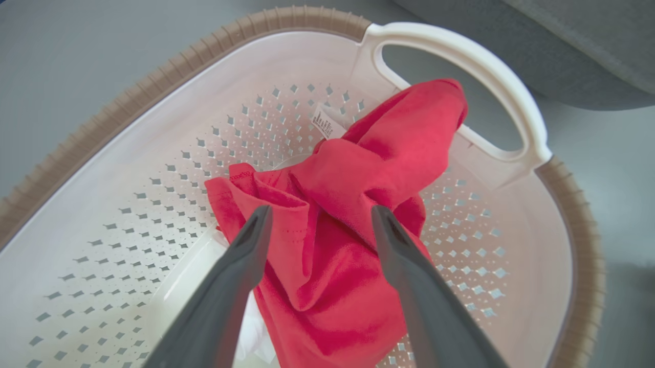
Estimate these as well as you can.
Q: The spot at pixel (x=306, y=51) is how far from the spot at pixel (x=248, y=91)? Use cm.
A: approx. 5.2 cm
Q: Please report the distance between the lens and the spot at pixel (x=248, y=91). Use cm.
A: approx. 17.9 cm
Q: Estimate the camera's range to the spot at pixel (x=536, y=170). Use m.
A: approx. 0.124 m
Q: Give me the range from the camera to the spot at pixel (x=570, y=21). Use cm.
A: approx. 19.0 cm
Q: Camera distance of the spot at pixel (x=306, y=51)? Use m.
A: approx. 0.156 m
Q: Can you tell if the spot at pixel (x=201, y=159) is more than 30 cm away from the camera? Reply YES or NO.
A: NO
